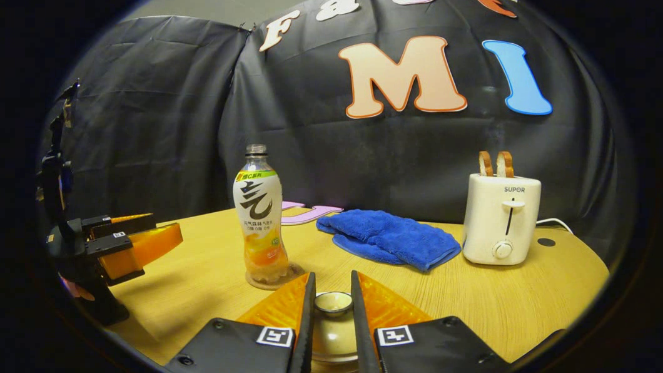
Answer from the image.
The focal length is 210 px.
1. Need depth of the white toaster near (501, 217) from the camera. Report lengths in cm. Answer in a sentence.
From the viewpoint of this photo, the white toaster near (501, 217) is 23.4 cm away.
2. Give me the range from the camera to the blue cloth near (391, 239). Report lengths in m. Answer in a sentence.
The z-distance from the camera to the blue cloth near (391, 239) is 0.366 m.
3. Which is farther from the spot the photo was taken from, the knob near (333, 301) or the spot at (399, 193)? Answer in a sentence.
Measured from the camera, the farther of the knob near (333, 301) and the spot at (399, 193) is the spot at (399, 193).
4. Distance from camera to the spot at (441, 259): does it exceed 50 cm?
No
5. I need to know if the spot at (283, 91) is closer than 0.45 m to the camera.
No
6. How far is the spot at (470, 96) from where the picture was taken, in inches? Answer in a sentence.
The distance from the camera to the spot at (470, 96) is 16.3 in.
